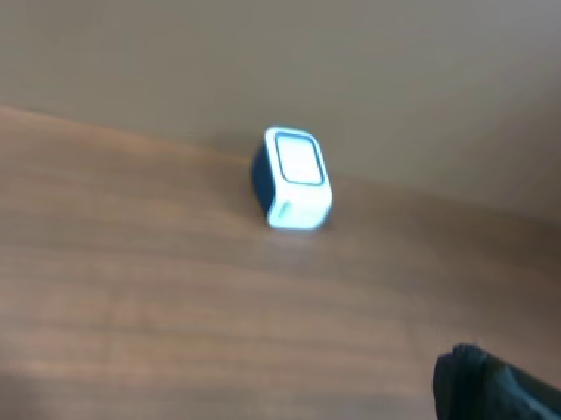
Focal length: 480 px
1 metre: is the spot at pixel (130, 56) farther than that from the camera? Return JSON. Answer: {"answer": false}
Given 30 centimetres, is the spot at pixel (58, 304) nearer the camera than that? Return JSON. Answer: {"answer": false}
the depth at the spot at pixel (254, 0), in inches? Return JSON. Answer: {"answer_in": 23.0}
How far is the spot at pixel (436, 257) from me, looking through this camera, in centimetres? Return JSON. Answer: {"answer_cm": 77.9}
